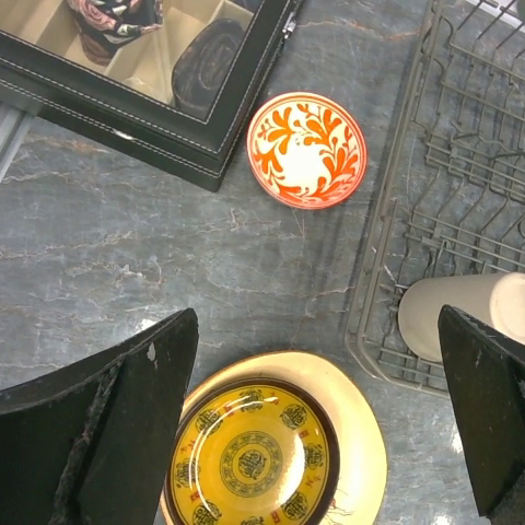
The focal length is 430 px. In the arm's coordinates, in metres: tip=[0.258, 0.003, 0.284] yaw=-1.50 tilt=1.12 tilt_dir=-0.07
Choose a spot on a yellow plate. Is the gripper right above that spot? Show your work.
Yellow plate: at (256, 448)
Where the gripper would land: (242, 344)
Gap right in the picture ≈ 0.015 m
Gap up in the picture ≈ -0.091 m
Picture right, in the arm's axes = (cos(yaw), sin(yaw)) = (cos(-1.50), sin(-1.50)) = (0.071, -0.997)
Picture up, in the arm's axes = (-sin(yaw), cos(yaw)) = (0.997, 0.071)
Move = gap right × picture right + gap up × picture up = 0.015 × (0.071, -0.997) + (-0.091) × (0.997, 0.071) = (-0.090, -0.021) m
Goal = tip + move = (0.258, 0.003) + (-0.090, -0.021) = (0.168, -0.018) m
Distance to move = √((-0.090)² + (-0.021)²) = 0.092 m
Lined up (within 0.02 m)? 0.092 ≥ 0.02, so no
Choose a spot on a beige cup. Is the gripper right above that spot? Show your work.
Beige cup: at (509, 301)
Where the gripper would land: (242, 344)
Gap right in the picture ≈ 0.189 m
Gap up in the picture ≈ 0.030 m
Picture right, in the arm's axes = (cos(yaw), sin(yaw)) = (cos(-1.50), sin(-1.50)) = (0.071, -0.997)
Picture up, in the arm's axes = (-sin(yaw), cos(yaw)) = (0.997, 0.071)
Move = gap right × picture right + gap up × picture up = 0.189 × (0.071, -0.997) + 0.030 × (0.997, 0.071) = (0.043, -0.186) m
Goal = tip + move = (0.258, 0.003) + (0.043, -0.186) = (0.301, -0.183) m
Distance to move = √(0.043² + (-0.186)²) = 0.191 m
Lined up (within 0.02 m)? 0.191 ≥ 0.02, so no
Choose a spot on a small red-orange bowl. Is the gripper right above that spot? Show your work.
Small red-orange bowl: at (307, 148)
Where the gripper would land: (242, 344)
Gap right in the picture ≈ 0.056 m
Gap up in the picture ≈ 0.200 m
Picture right, in the arm's axes = (cos(yaw), sin(yaw)) = (cos(-1.50), sin(-1.50)) = (0.071, -0.997)
Picture up, in the arm's axes = (-sin(yaw), cos(yaw)) = (0.997, 0.071)
Move = gap right × picture right + gap up × picture up = 0.056 × (0.071, -0.997) + 0.200 × (0.997, 0.071) = (0.203, -0.042) m
Goal = tip + move = (0.258, 0.003) + (0.203, -0.042) = (0.461, -0.039) m
Distance to move = √(0.203² + (-0.042)²) = 0.207 m
Lined up (within 0.02 m)? 0.207 ≥ 0.02, so no
